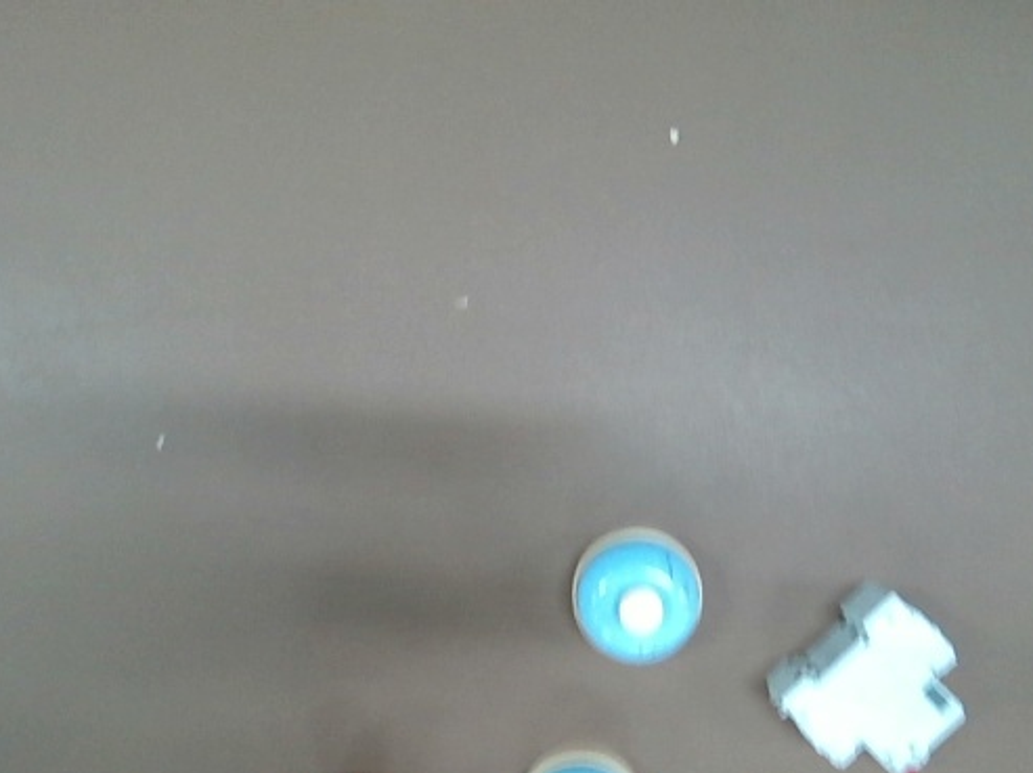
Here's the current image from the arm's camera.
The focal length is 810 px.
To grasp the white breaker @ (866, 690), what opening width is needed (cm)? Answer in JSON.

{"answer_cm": 7.9}

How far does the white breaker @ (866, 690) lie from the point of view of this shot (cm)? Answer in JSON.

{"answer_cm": 37.6}

